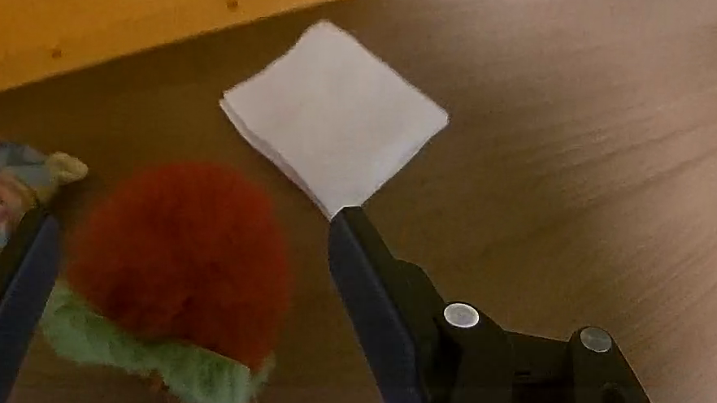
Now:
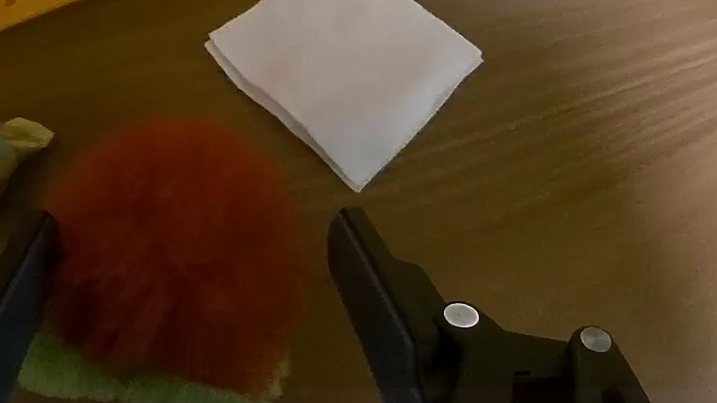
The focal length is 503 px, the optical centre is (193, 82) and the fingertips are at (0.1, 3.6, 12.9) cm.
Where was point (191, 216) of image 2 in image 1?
[208, 226]
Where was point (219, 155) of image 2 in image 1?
[228, 190]
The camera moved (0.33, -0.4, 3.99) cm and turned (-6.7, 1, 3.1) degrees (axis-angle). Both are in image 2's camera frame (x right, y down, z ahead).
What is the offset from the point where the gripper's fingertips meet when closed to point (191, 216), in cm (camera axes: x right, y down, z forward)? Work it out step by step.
Match in image 1: (208, 226)
Lens distortion: small
With the camera's turn undone = (208, 226) rotated by (6.7, -1, -3.1) degrees = (205, 163)
Parallax in y = 163 − 216 = -53 px
Pixels from centre = 163 − 82 = 81 px
Depth = (focal length × move down − pixels from centre × move ahead) / parallax = (503 × (-0.4) − 81 × 3.99) / (-53) = (-201.2 − 323.19) / (-53) = -524.39 / (-53) = 9.9 cm
Right of the camera = (x − centre x) × depth / focal length = (191 − 193) × 9.9 / 503 = 0.0 cm
Down from the camera = (y − centre y) × depth / focal length = (216 − 82) × 9.9 / 503 = 2.6 cm
Offset = (right, down, depth) − fingertips = (0.0, 2.6, 9.9) − (0.1, 3.6, 12.9) = (-0.1, -1.0, -3.0) cm
Between the fingers? maybe
